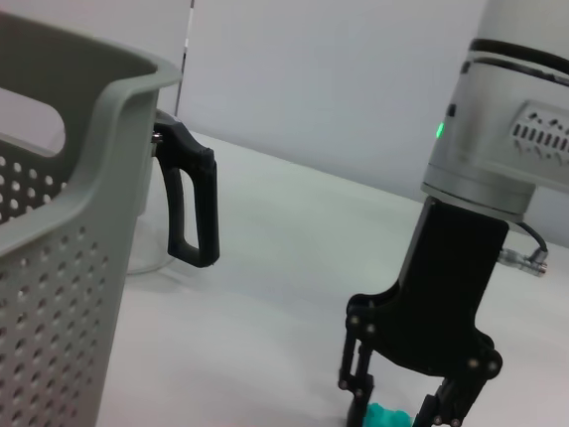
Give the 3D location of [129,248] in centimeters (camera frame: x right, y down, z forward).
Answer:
(-6.8, 1.6, 26.7)

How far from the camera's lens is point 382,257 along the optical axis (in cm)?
61.6

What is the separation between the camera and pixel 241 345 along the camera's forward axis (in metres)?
0.422

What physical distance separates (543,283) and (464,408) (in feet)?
1.212

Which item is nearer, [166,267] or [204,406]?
[204,406]

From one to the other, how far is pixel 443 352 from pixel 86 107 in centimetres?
21.3

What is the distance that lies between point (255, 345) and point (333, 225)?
26.2 centimetres

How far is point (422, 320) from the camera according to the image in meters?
0.308

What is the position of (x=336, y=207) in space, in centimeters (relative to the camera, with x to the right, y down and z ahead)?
(6.1, -0.8, 71.9)

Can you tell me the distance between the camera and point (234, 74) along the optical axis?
2.777 feet

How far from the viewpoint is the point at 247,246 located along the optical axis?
22.36 inches

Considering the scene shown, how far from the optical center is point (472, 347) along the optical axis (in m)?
0.309

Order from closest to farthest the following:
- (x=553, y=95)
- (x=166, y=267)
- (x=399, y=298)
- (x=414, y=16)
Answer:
(x=553, y=95), (x=399, y=298), (x=166, y=267), (x=414, y=16)

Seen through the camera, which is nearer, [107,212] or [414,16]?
[107,212]

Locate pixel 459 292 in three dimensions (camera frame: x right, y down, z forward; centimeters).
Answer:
(8.6, 3.9, 30.1)

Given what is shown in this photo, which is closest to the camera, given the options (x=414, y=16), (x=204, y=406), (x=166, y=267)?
(x=204, y=406)

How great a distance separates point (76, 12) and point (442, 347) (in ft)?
1.575

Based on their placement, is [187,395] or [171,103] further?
[171,103]

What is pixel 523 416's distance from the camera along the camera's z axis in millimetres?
422

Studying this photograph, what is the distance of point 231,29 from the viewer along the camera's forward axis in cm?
82.7

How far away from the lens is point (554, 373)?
19.07 inches

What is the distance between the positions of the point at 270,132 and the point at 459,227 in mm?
588

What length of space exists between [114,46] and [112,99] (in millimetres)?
85
